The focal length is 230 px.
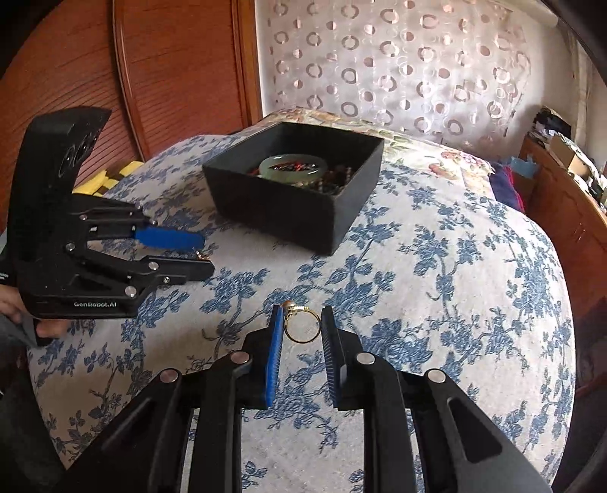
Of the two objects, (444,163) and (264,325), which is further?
(444,163)

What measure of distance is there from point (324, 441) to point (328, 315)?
0.240ft

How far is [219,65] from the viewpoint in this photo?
0.854 metres

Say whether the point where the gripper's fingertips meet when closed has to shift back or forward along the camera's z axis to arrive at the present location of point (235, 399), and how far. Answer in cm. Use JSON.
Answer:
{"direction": "back", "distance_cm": 6.9}

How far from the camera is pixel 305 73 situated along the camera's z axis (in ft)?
5.362

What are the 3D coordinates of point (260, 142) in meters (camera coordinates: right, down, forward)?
(-0.046, -0.125, 0.233)

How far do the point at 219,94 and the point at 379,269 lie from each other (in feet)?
4.177

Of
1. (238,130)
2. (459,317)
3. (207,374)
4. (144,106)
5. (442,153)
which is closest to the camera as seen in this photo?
(207,374)

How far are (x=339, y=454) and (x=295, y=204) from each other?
159 millimetres

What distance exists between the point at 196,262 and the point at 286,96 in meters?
2.299

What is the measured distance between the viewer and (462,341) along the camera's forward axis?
0.414 feet

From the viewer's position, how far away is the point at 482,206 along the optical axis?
0.731 feet

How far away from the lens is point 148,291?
118 mm

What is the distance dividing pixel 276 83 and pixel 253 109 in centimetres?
85.5

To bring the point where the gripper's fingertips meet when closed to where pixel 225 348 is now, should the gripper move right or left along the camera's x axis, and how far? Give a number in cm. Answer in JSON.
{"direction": "left", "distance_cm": 5.0}

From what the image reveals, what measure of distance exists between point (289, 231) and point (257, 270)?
0.039 metres

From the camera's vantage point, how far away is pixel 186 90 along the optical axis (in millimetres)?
778

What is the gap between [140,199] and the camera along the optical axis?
0.263 meters

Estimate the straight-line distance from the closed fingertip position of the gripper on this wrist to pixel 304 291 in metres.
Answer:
0.035

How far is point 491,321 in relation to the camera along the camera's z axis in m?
0.131

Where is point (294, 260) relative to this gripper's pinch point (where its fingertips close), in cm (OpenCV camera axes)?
(-0.7, -3.3, 5.2)

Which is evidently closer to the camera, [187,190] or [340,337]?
[340,337]

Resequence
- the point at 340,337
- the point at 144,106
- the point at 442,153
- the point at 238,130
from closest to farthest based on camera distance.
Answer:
1. the point at 340,337
2. the point at 144,106
3. the point at 442,153
4. the point at 238,130

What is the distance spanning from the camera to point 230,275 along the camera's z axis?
174mm

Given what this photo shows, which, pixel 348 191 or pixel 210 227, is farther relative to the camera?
pixel 210 227

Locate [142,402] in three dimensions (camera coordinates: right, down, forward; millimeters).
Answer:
(-50, 46, 49)

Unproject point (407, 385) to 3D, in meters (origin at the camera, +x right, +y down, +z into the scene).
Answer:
(0.037, 0.046, 0.068)
